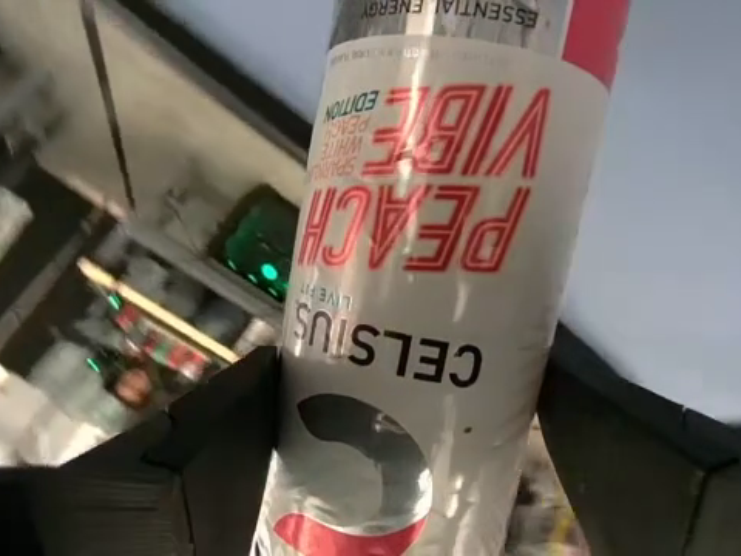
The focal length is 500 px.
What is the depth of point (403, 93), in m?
0.075
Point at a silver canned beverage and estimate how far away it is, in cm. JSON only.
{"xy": [457, 130], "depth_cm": 7.3}
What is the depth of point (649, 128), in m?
0.172
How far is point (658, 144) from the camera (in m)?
0.175
